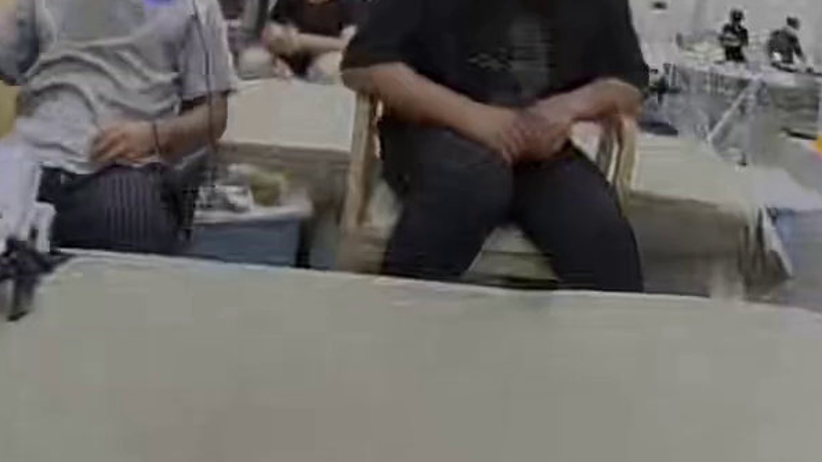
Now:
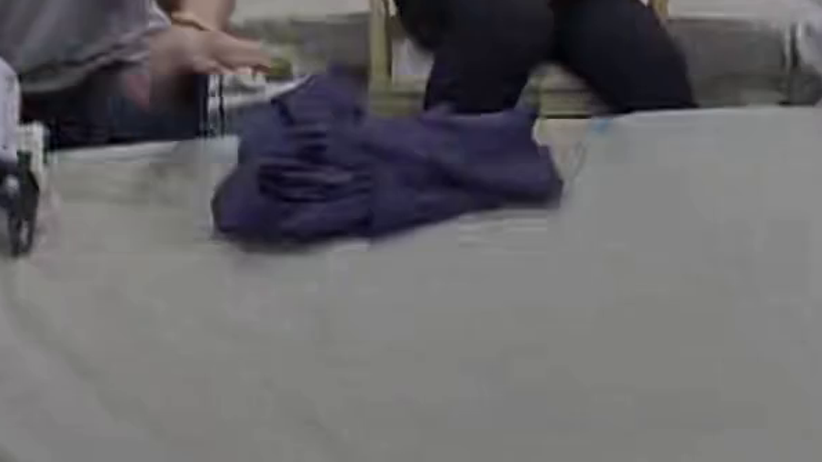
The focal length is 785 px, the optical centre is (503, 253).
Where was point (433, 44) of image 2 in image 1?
[404, 194]
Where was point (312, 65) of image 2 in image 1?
[297, 194]
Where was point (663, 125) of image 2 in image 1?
[585, 302]
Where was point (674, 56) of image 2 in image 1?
[625, 233]
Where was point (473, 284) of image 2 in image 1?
[357, 433]
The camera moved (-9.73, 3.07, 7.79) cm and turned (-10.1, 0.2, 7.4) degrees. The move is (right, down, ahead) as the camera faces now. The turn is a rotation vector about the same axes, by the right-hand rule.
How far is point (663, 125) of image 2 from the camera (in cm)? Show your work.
Same point in image 1: (585, 302)
Lens distortion: small
Without the rotation = (585, 302) rotated by (10.1, -0.2, -7.4) degrees = (579, 153)
Disparity in x = 579 - 663 = -84 px
Pixels from centre = 579 - 503 = 76 px
Depth = (focal length * move right - pixels from centre * move ahead) / disparity = (785 * (-9.73) - 76 * 7.79) / (-84) = (-7638.05 - 592.04) / (-84) = -8230.09 / (-84) = 98.0 cm
